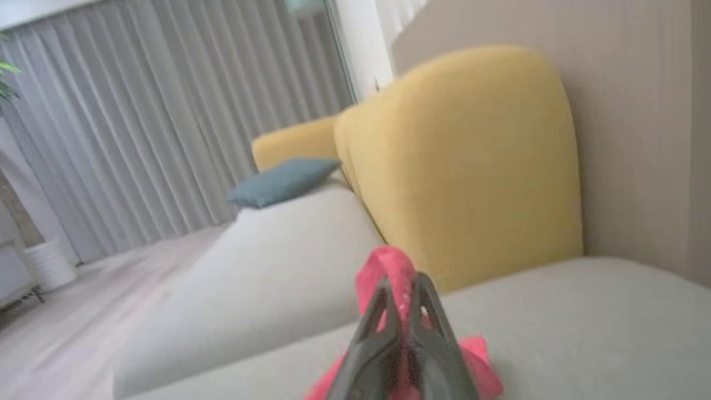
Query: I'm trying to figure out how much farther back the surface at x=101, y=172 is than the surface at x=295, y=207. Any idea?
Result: 2.22 metres
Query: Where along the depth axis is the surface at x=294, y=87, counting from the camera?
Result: 3.76 metres
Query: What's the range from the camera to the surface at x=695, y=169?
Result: 0.40 metres
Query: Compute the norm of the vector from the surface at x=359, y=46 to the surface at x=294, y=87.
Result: 1.29 metres
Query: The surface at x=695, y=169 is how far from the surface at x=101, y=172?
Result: 4.32 metres
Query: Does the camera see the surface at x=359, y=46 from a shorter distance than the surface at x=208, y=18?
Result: yes
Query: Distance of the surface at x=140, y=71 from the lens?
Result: 3.64 metres
